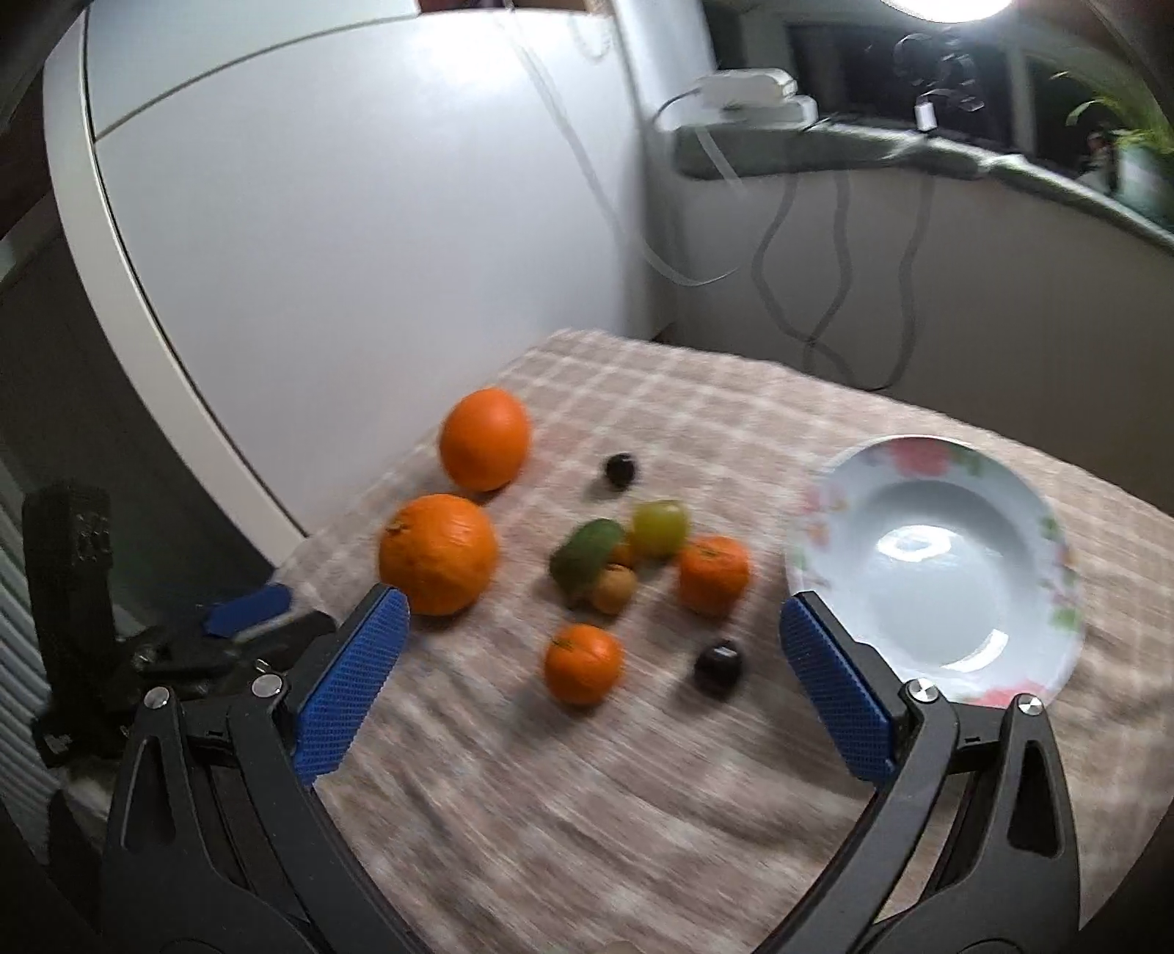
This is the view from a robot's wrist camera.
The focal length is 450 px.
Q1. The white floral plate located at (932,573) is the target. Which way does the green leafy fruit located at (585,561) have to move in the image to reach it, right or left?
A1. right

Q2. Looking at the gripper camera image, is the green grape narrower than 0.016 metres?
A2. no

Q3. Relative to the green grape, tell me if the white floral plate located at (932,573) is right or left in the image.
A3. right

